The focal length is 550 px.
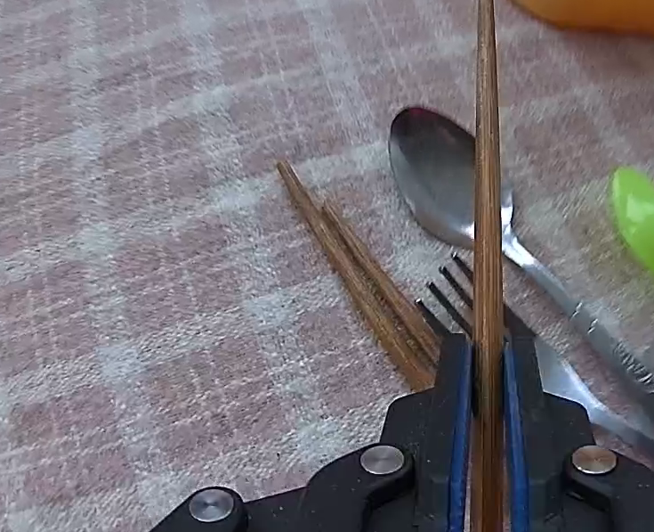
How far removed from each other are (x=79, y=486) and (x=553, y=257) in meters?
0.17

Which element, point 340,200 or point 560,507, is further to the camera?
point 340,200

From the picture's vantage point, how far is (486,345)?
11.6cm

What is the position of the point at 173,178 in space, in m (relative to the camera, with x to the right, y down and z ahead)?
(-0.052, -0.027, 0.176)

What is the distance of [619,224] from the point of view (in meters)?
0.16

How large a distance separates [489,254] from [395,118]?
0.06 metres

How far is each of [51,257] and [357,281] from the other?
10.1cm

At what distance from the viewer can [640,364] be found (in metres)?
0.15

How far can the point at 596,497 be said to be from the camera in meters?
0.07

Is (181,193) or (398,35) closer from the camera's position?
(181,193)

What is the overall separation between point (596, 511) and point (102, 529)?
0.434 ft

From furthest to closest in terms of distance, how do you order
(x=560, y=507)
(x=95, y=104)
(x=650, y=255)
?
(x=95, y=104)
(x=650, y=255)
(x=560, y=507)

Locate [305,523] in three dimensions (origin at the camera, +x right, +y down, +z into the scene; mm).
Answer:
(-5, 35, 70)

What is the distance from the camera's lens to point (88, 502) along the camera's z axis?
0.14 metres

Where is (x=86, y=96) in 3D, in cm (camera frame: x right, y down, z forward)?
(-9.4, -5.9, 18.7)

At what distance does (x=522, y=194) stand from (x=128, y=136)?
0.14 m

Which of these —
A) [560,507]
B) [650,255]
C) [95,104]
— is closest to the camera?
[560,507]

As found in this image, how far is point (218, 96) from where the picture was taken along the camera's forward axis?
0.619 ft

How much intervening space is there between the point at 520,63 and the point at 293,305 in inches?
5.24

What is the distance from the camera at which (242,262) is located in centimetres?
16.7

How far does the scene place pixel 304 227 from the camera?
172 millimetres

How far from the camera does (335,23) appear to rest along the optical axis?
0.668 feet

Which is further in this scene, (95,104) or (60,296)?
(95,104)
